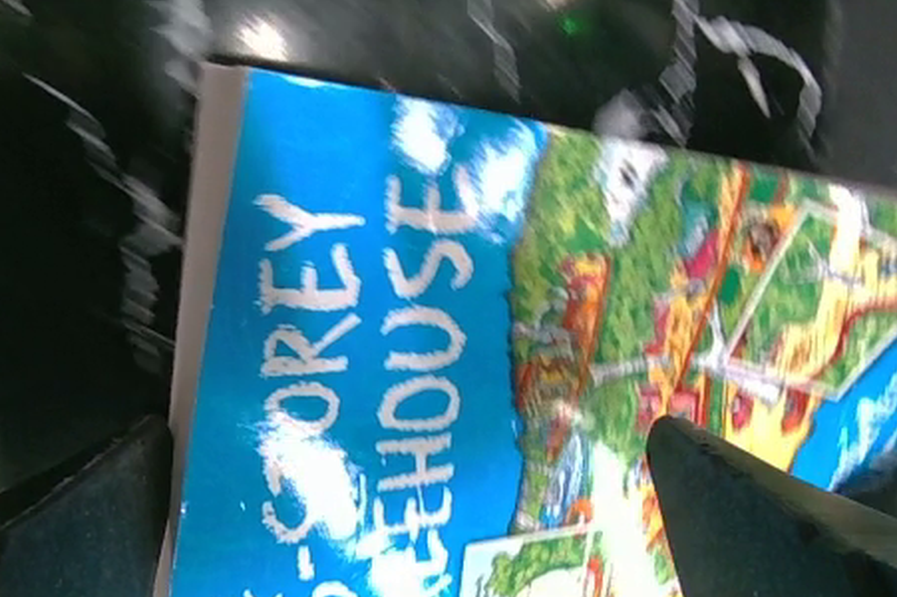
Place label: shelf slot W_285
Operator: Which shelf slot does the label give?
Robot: W_285
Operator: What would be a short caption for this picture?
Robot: Gripper fingers over a colourful storybook
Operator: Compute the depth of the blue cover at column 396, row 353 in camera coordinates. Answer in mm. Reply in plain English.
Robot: In this image, the depth of the blue cover at column 396, row 353 is roughly 141 mm.
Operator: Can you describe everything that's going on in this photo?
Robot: A book with a glossy, mostly blue cover lies on a dark surface with white marble-like veins, and the lettering runs sideways. Part of the cover shows a busy, colourful drawing with lots of green, orange and red. Two dark gripper fingers reach in from the lower edge, and bright light glares off the cover.
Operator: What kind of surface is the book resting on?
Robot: A black surface with white veins
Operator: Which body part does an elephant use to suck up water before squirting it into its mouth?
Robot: An elephant uses its trunk to suck up water.
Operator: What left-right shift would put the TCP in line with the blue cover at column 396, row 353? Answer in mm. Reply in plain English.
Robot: The left/right displacement of the blue cover at column 396, row 353 relative to the tool tip is 6 mm to the left.
